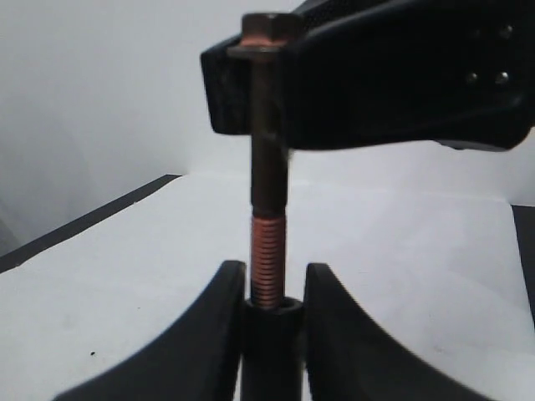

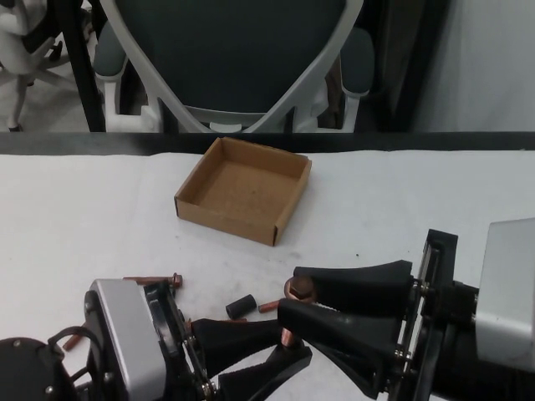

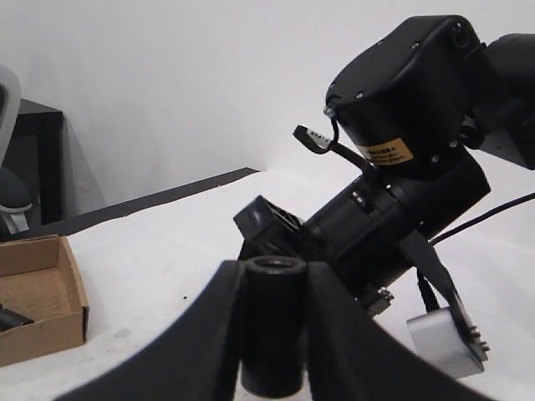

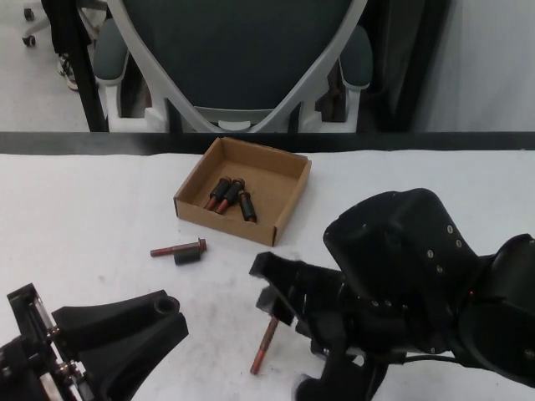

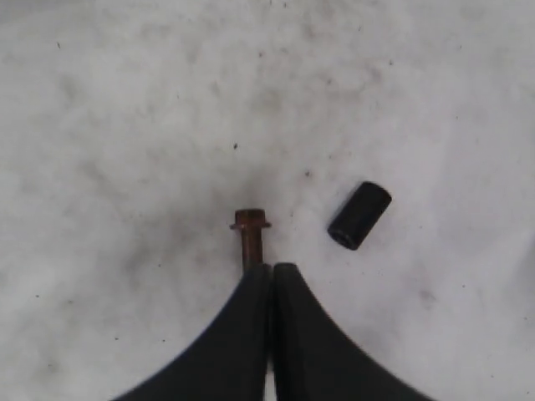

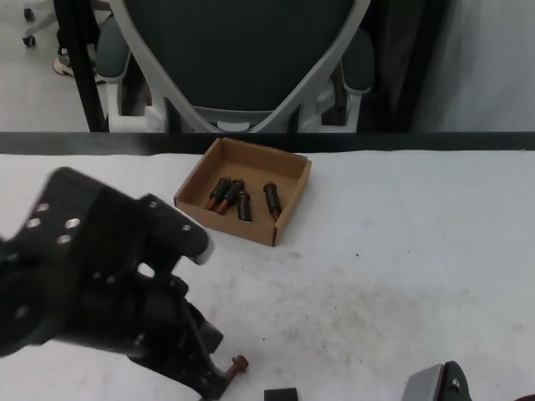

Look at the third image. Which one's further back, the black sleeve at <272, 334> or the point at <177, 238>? point at <177, 238>
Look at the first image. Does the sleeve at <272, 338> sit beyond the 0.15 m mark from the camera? nope
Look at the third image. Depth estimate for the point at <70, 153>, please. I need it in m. 1.413
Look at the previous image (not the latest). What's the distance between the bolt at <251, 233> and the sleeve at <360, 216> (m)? 0.055
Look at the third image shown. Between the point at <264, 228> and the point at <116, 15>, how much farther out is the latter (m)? 0.901
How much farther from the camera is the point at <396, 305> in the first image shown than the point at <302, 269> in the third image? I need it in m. 0.306
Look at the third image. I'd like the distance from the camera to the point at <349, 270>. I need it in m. 0.235
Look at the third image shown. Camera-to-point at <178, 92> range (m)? 1.065
